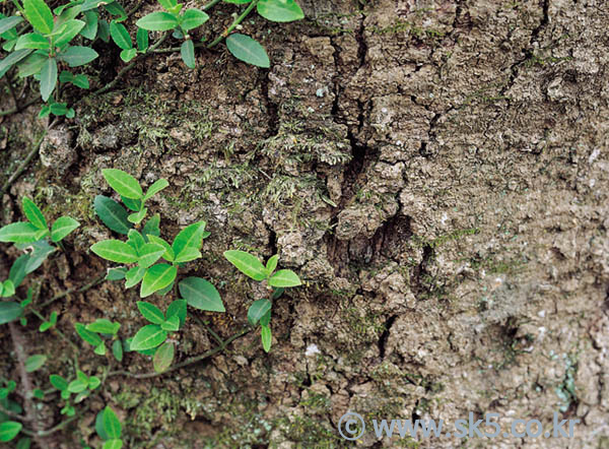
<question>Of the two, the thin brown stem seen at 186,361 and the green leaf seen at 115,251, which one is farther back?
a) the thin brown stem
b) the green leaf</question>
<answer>a</answer>
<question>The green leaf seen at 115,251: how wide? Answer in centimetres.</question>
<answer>1.3 cm</answer>
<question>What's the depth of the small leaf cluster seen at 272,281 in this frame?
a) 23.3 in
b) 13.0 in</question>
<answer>b</answer>
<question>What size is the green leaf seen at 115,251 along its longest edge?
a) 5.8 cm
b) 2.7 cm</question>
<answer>b</answer>
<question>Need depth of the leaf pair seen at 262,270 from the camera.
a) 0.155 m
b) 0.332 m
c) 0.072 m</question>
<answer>b</answer>
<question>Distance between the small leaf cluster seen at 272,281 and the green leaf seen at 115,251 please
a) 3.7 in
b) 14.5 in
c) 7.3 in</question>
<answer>a</answer>
